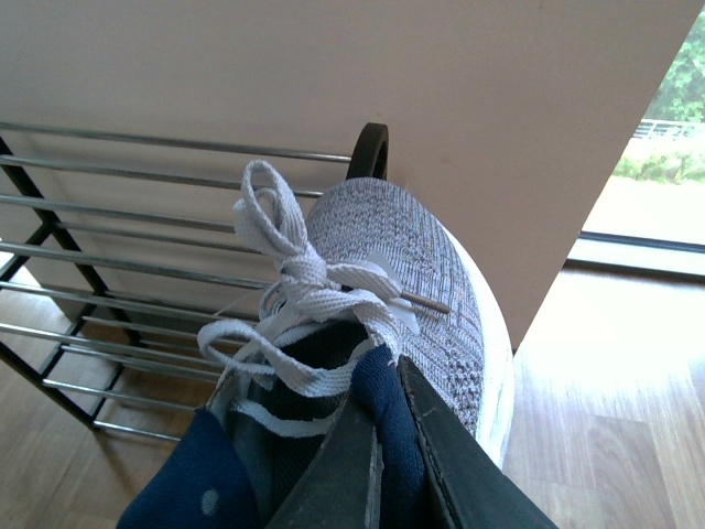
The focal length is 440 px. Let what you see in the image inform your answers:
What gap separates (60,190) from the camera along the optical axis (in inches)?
23.00

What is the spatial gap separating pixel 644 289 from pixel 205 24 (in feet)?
3.708

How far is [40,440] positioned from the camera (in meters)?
0.809

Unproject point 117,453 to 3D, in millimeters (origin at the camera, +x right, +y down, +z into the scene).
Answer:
(-429, 335, 792)

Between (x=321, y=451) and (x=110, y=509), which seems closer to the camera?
(x=321, y=451)

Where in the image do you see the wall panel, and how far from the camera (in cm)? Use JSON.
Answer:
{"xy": [497, 121], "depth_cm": 44.2}

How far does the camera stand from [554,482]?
2.586ft

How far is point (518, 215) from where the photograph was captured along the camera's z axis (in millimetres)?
525

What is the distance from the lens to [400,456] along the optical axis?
7.1 centimetres

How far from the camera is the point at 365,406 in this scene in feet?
0.254

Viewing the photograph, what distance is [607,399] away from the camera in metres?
0.885

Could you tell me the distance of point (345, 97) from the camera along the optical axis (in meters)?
0.447

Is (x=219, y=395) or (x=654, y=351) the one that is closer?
(x=219, y=395)

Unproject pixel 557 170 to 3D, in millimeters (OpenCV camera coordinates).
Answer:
(222, -108, 472)

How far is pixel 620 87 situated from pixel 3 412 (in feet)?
3.687

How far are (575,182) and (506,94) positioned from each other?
134mm

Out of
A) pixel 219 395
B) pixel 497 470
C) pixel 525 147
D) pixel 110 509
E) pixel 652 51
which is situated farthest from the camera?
pixel 110 509

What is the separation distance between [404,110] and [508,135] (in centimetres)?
11.0

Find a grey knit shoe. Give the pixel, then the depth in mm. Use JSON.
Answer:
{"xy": [435, 276], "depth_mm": 149}
